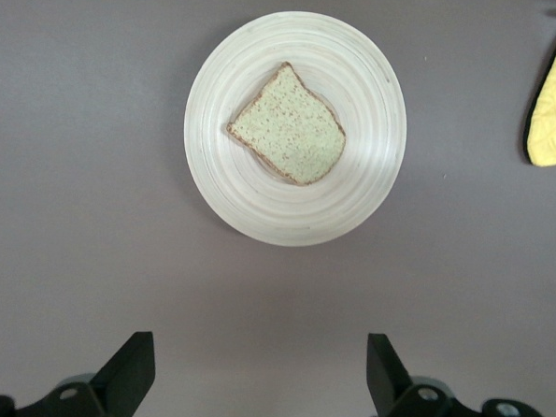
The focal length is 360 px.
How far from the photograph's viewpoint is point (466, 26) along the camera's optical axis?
533 millimetres

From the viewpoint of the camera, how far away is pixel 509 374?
686 millimetres

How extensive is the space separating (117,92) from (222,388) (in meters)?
0.469

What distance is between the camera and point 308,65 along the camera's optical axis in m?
0.483

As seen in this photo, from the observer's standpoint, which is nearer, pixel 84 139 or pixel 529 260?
pixel 84 139

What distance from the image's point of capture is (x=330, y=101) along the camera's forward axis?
50.4cm

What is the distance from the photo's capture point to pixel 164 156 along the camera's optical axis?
495mm

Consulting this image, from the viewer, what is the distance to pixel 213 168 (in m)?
0.482

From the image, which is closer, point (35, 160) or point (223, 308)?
point (35, 160)

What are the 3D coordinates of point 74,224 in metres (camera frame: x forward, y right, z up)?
(0.489, -0.275, -0.022)

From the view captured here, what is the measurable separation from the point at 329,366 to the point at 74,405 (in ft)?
1.872

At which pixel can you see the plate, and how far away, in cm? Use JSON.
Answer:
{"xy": [253, 205], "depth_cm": 51.0}

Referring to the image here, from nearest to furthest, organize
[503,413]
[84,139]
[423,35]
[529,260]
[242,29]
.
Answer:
[503,413] → [242,29] → [84,139] → [423,35] → [529,260]

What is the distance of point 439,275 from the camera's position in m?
0.611

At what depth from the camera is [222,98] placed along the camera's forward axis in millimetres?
468

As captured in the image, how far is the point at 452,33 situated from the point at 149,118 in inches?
17.78

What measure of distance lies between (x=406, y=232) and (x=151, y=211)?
0.394 m

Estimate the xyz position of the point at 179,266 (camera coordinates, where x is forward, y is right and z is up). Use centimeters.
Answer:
(52.7, -14.3, -8.5)
